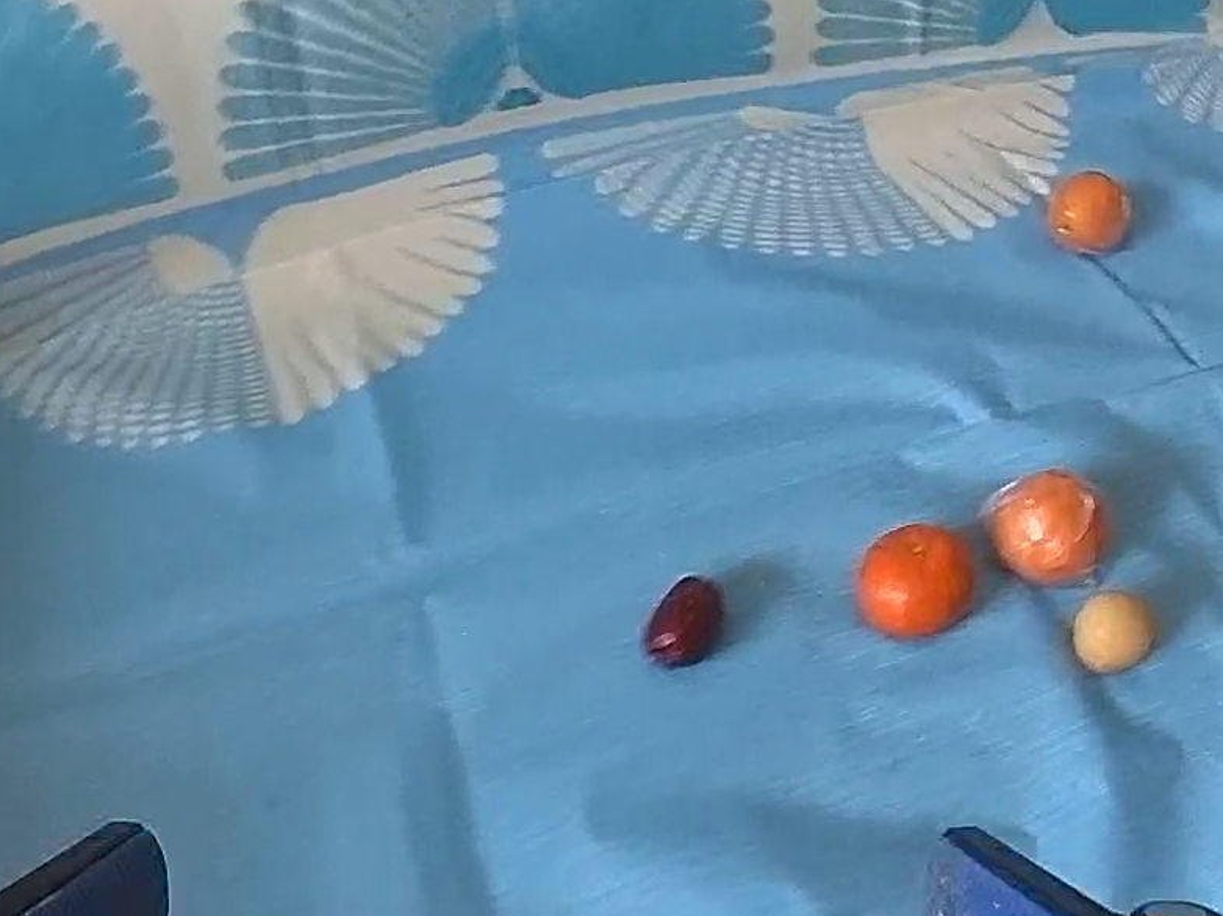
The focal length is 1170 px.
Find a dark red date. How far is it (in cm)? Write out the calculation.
Pixel: (685, 621)
Edges: (661, 665), (712, 583)
Size in pixels = sqrt((712 - 661)**2 + (665 - 583)**2) = 97 px
Physical size ~ 3.1 cm
Depth = focal length * physical size / size in pixels = 1170 * 3.1 / 97 = 37.4 cm
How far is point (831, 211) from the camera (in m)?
0.504
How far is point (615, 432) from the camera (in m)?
0.435
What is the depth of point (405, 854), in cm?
34.2
